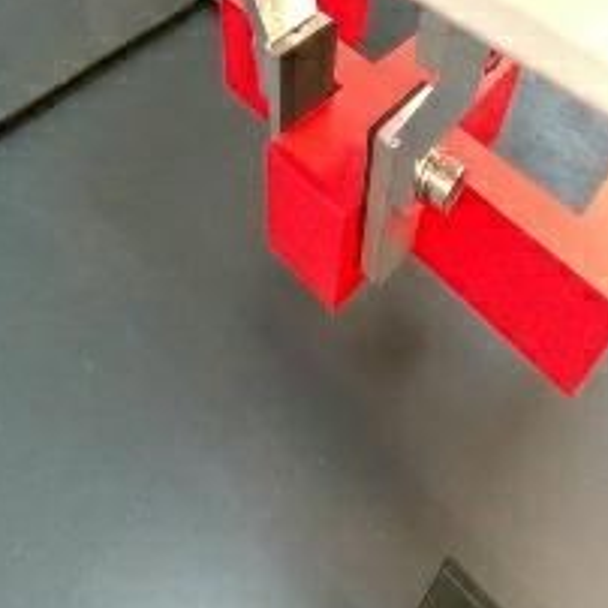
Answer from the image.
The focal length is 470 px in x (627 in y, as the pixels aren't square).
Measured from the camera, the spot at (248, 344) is 0.205 m away.
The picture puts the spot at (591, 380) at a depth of 0.204 m.
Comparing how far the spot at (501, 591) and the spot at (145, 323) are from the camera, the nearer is the spot at (501, 591).
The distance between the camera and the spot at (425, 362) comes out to 0.205 m.
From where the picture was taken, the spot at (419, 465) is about 0.183 m away.
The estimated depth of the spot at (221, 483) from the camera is 0.177 m.
